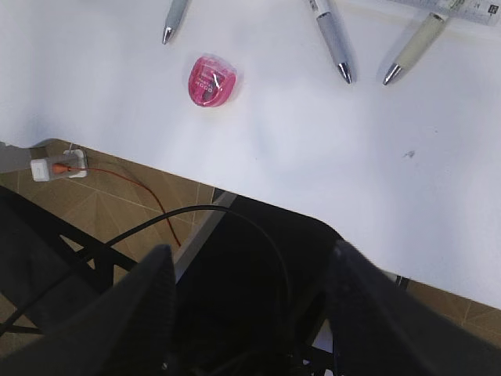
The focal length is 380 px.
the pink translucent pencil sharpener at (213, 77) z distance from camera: 33 cm
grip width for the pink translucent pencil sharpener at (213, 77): 4 cm
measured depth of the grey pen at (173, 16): 34 cm
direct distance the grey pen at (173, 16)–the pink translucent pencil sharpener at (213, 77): 7 cm
